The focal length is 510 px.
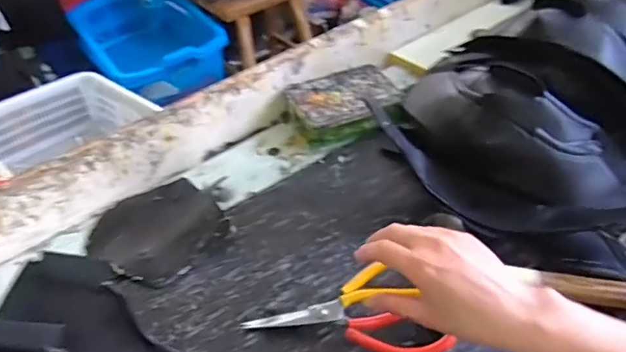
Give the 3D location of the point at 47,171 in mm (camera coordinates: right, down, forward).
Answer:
(-313, -5, 587)

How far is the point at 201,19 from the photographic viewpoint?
1.902 meters

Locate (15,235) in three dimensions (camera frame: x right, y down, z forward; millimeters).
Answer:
(-353, 70, 590)

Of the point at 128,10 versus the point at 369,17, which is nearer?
the point at 369,17

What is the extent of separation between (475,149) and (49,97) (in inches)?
44.92

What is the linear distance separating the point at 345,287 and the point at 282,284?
72mm

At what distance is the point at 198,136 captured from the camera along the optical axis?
0.700m

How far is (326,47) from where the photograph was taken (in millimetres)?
793

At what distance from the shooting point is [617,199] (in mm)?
599

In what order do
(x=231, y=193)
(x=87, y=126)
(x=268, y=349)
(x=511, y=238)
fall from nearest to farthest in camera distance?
(x=268, y=349) → (x=511, y=238) → (x=231, y=193) → (x=87, y=126)

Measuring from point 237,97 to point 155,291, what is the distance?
1.013ft

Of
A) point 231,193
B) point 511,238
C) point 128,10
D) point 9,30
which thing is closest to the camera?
point 511,238

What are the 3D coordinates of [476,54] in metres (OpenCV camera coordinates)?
(0.226, -0.168, 0.716)

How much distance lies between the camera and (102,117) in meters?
1.345

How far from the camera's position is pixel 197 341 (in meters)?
0.480

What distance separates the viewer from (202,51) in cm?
171.9

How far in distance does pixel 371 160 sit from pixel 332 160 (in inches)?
2.16

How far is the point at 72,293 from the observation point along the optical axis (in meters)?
0.372

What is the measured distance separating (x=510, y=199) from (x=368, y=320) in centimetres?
25.0

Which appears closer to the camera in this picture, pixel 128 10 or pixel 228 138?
pixel 228 138

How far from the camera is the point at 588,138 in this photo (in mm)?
606

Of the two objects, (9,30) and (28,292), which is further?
(9,30)

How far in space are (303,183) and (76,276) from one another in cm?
32.2
